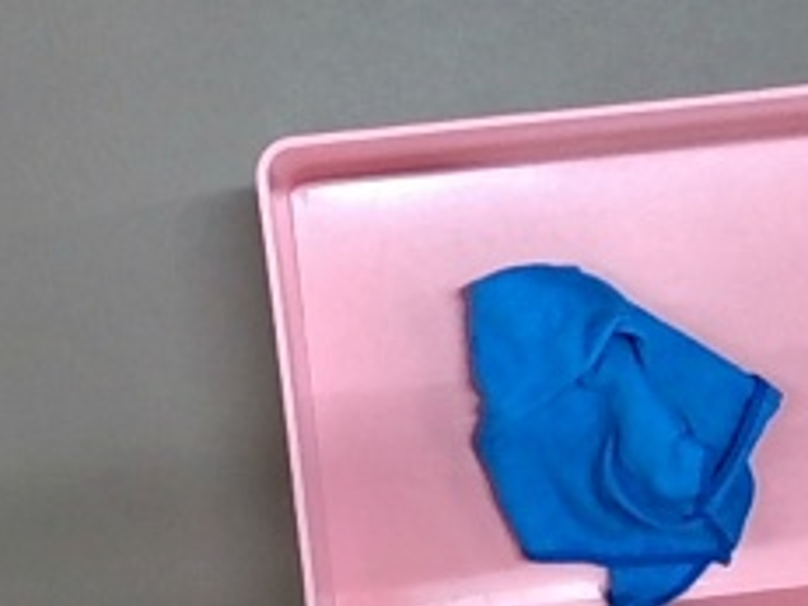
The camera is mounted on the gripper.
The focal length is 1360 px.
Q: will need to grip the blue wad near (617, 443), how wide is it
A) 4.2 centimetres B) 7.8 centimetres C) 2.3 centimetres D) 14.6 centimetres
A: D
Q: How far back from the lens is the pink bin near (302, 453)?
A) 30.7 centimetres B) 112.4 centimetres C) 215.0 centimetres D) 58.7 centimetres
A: D
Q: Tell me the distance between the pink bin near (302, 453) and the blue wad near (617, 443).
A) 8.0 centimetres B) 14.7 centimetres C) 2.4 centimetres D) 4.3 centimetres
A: B
